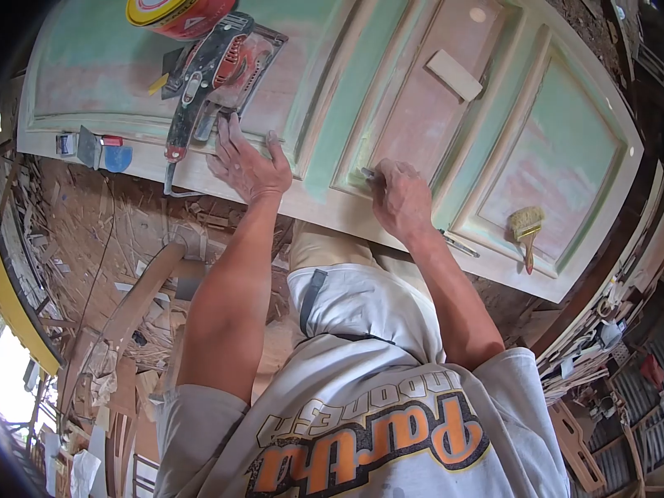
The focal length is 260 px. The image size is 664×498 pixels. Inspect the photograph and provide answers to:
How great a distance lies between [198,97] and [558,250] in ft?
3.099

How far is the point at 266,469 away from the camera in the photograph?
0.141 metres

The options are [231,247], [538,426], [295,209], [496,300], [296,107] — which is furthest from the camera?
[496,300]

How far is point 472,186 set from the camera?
473 mm

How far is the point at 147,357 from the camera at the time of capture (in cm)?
227.1

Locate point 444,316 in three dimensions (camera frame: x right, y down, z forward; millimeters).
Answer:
(175, 105, 361)

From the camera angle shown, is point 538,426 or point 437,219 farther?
point 437,219

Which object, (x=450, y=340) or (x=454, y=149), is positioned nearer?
(x=450, y=340)

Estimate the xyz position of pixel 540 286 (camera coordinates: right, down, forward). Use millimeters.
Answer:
(676, 115, 619)

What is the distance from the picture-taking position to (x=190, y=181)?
470 mm

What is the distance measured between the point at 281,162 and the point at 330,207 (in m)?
0.142

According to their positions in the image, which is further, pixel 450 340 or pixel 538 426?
pixel 450 340

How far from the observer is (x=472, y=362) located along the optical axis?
31.5cm

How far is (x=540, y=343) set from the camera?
0.935m

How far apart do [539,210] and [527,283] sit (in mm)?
262

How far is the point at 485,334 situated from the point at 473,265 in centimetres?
31.4

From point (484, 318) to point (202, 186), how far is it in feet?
1.881

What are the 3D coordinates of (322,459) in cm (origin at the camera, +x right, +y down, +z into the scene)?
(-1.3, 17.7, 16.1)

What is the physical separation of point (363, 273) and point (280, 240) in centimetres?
100.4

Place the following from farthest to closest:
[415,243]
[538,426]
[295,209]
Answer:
[295,209] > [415,243] > [538,426]

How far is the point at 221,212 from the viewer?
4.582 ft

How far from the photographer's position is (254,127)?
423 mm

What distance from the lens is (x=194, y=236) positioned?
1425 millimetres
